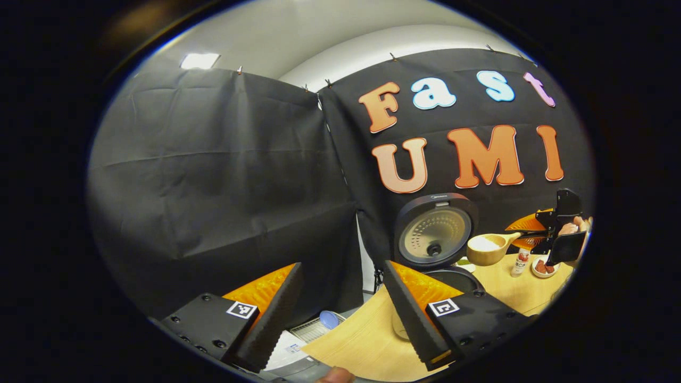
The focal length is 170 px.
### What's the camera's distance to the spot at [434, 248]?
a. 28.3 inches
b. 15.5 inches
b. 15.5 inches

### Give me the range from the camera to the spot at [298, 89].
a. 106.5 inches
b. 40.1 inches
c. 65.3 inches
b. 40.1 inches

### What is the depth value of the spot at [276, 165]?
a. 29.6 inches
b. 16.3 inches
a. 29.6 inches

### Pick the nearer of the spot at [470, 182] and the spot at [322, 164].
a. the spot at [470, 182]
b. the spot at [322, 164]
a. the spot at [470, 182]

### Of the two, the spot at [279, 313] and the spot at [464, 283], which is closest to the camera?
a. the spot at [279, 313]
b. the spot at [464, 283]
a. the spot at [279, 313]

